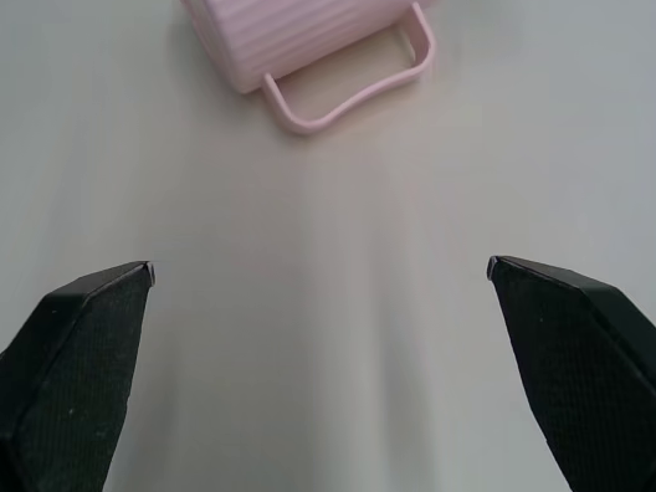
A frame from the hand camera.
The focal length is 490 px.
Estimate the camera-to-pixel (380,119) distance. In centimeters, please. 22.6 cm
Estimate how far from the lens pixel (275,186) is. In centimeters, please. 21.8 cm
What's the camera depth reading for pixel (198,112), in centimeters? 23.3 cm
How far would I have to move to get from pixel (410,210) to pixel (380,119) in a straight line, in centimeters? 4.7 cm
